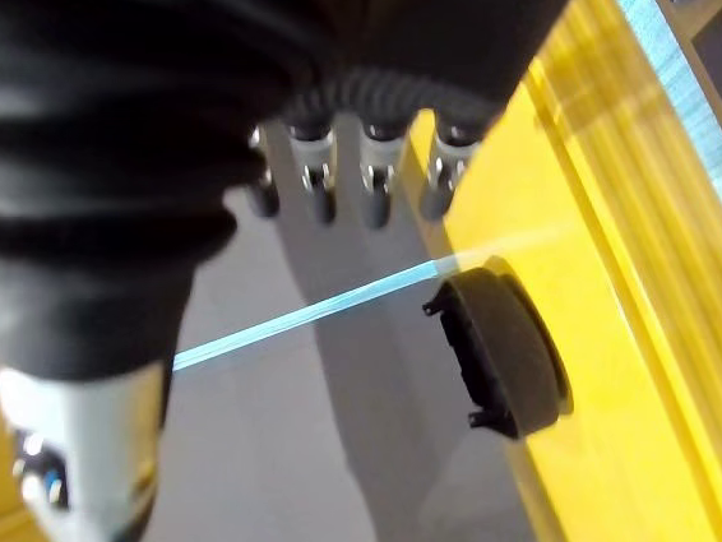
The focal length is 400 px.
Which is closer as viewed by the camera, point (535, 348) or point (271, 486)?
point (535, 348)

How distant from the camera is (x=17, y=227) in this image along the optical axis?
63 millimetres

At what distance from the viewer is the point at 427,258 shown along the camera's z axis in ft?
2.885

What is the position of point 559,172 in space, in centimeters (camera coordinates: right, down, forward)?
(11.4, -5.6, 24.7)

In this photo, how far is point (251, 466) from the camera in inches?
32.31

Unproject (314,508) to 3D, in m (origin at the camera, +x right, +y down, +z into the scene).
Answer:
(-0.094, 0.484, 0.789)

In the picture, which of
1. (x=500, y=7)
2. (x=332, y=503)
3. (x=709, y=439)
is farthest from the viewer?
(x=332, y=503)

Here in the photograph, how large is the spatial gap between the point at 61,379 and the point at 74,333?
17mm

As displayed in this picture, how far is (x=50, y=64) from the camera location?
0.043 m

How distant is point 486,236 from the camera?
39.0 centimetres

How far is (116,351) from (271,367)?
80.9 cm

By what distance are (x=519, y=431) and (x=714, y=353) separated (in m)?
0.147

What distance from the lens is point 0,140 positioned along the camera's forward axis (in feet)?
0.154

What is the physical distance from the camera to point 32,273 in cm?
6.9

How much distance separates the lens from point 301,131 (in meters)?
0.132

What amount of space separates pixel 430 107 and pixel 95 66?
7.4 cm

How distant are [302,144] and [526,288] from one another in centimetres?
25.9

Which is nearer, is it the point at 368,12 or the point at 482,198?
the point at 368,12

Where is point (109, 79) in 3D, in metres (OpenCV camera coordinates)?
(-0.030, -0.023, 0.048)

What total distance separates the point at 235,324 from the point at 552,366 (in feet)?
2.346

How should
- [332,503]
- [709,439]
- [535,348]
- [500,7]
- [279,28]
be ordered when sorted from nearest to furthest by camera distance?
[279,28] → [500,7] → [709,439] → [535,348] → [332,503]

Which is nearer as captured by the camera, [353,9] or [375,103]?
[353,9]

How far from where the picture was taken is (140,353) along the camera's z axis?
9.8 cm
